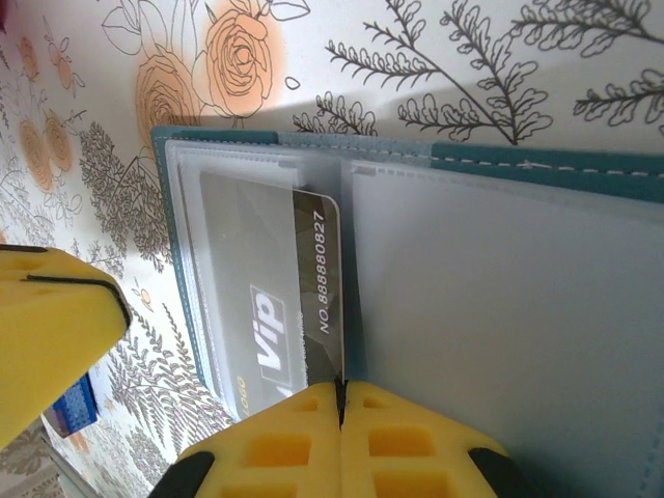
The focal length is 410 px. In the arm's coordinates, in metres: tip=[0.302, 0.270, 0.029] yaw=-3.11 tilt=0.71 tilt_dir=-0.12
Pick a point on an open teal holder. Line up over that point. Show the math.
Open teal holder: at (540, 164)
Where the gripper would land: (354, 390)
Offset right in the picture: about 0.033 m
Offset up in the picture: about 0.055 m
Picture right, in the arm's axes = (cos(yaw), sin(yaw)) = (cos(-3.11), sin(-3.11)) = (-1.000, -0.032)
Picture up, in the arm's axes = (-sin(yaw), cos(yaw)) = (0.032, -1.000)
Move = offset right * picture right + offset up * picture up = 0.033 * (-1.000, -0.032) + 0.055 * (0.032, -1.000) = (-0.031, -0.056) m
Goal = tip + move = (0.302, 0.270) + (-0.031, -0.056) = (0.271, 0.214) m
Distance to move = sqrt((-0.031)^2 + (-0.056)^2) = 0.064 m
Lined up before the move (within 0.02 m)? 0.064 >= 0.02, so no
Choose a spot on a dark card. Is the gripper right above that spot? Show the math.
Dark card: at (272, 311)
Where the gripper would land: (354, 390)
Offset right in the picture: about -0.026 m
Offset up in the picture: about 0.013 m
Picture right, in the arm's axes = (cos(yaw), sin(yaw)) = (cos(-3.11), sin(-3.11)) = (-1.000, -0.032)
Picture up, in the arm's axes = (-sin(yaw), cos(yaw)) = (0.032, -1.000)
Move = offset right * picture right + offset up * picture up = -0.026 * (-1.000, -0.032) + 0.013 * (0.032, -1.000) = (0.026, -0.012) m
Goal = tip + move = (0.302, 0.270) + (0.026, -0.012) = (0.328, 0.258) m
Distance to move = sqrt(0.026^2 + (-0.012)^2) = 0.029 m
Lined up (within 0.02 m)? 0.029 >= 0.02, so no
